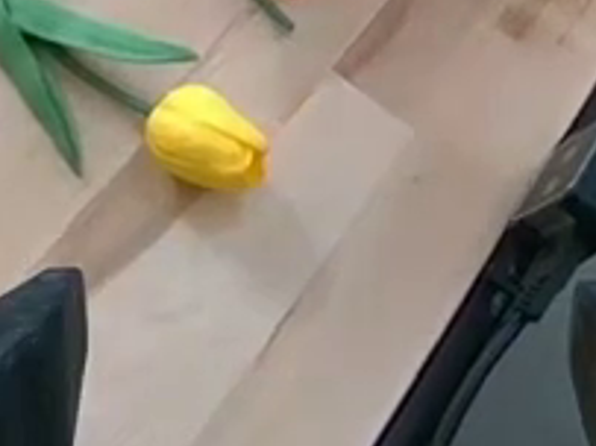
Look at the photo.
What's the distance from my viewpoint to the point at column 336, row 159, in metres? 0.381 metres
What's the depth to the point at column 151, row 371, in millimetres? 333 millimetres
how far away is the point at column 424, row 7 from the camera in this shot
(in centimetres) 41.8 centimetres
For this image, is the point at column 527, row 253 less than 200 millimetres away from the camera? No
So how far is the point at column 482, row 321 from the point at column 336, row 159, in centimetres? 8.4 centimetres
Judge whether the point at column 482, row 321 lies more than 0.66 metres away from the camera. No
